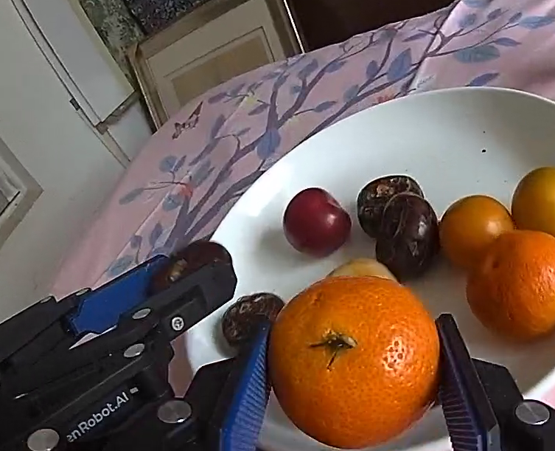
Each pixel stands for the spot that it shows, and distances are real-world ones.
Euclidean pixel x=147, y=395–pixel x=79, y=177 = 143 cm
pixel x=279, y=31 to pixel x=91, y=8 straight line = 75 cm
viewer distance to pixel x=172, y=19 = 133 cm
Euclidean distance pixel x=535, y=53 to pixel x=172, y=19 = 127 cm
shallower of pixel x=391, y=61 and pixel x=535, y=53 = Pixel x=535, y=53
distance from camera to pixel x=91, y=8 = 138 cm
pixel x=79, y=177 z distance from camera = 139 cm
